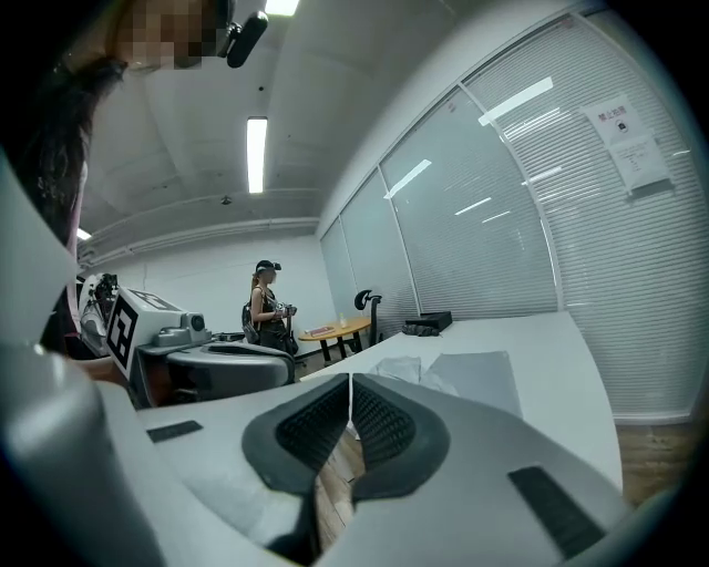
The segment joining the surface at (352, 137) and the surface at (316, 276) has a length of 2.3 m.
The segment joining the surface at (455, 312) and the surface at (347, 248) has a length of 1.7 m.
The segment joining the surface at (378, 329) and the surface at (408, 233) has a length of 1.2 m.
